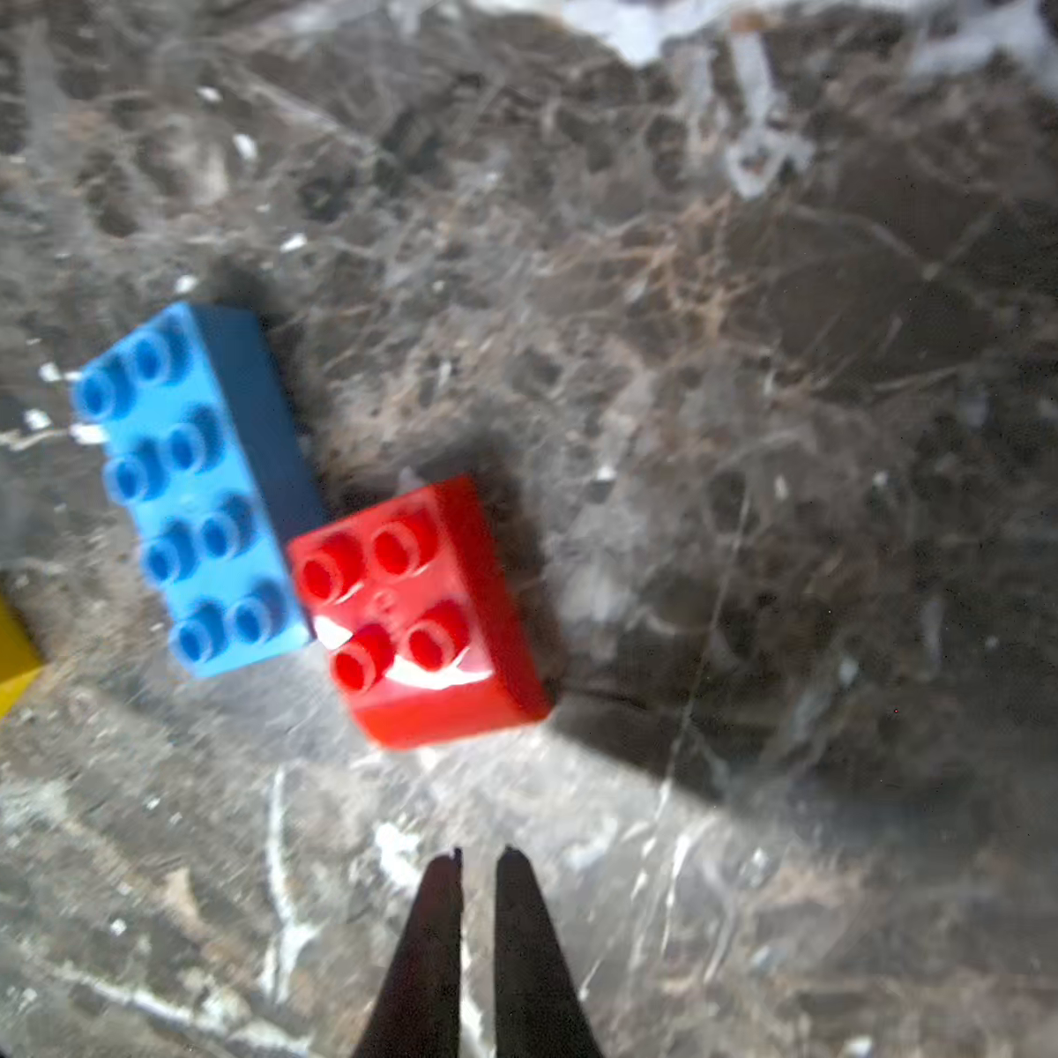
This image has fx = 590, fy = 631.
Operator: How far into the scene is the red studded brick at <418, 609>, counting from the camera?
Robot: 10.4cm
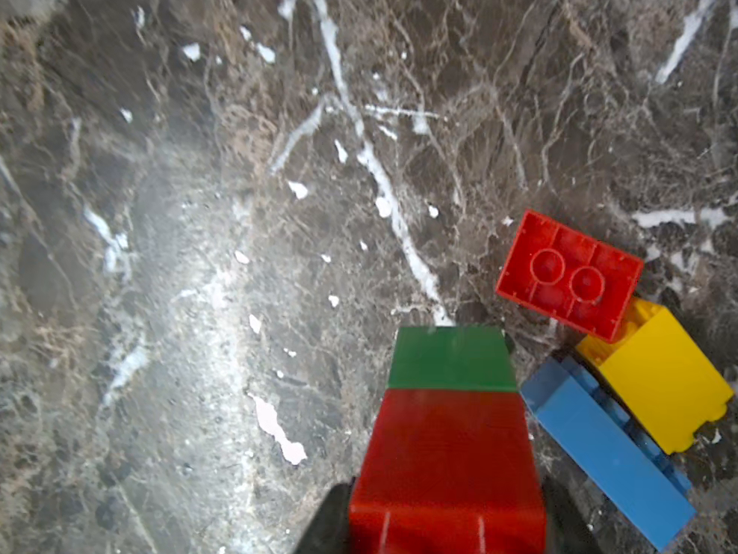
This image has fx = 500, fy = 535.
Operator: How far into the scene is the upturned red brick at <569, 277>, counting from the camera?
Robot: 19.0cm
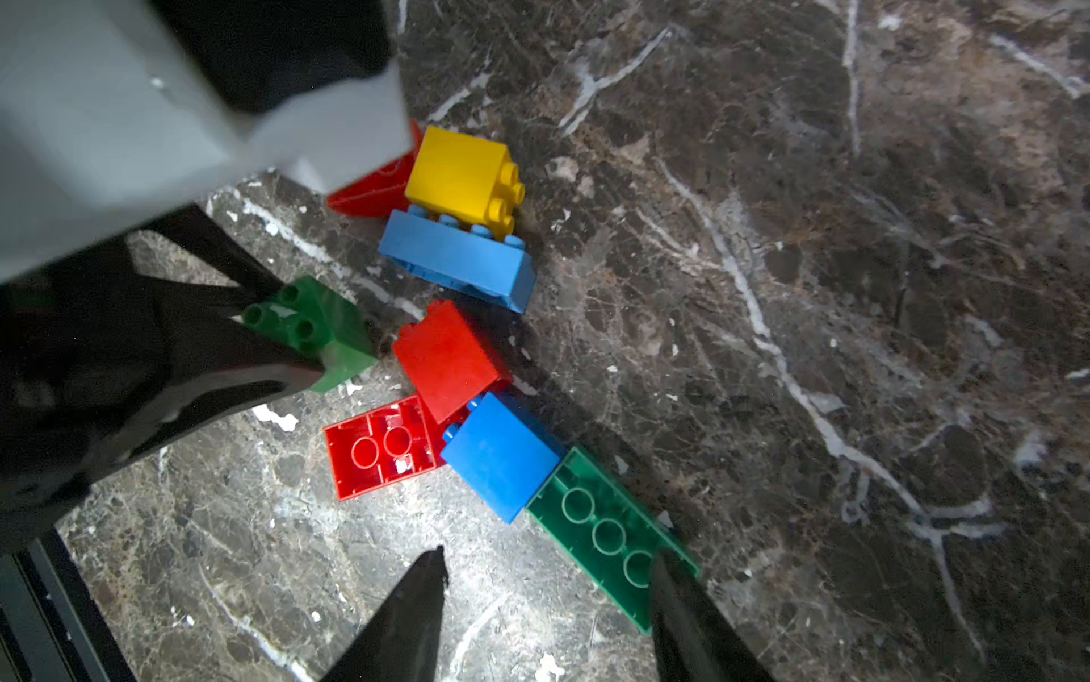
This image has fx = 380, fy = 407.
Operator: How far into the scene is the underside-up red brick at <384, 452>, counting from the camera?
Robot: 17.1cm
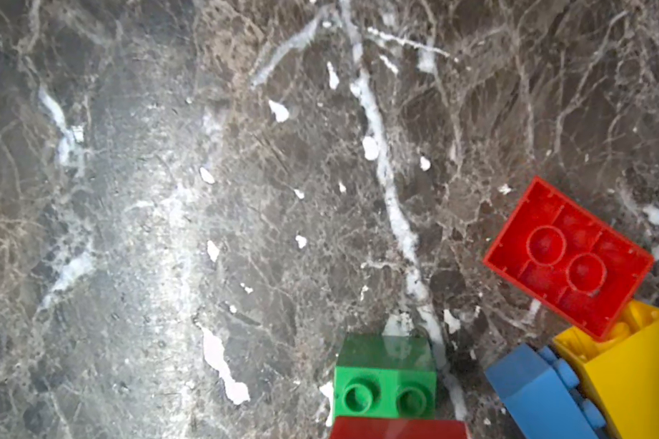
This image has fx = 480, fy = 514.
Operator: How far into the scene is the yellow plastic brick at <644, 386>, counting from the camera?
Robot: 15.3cm
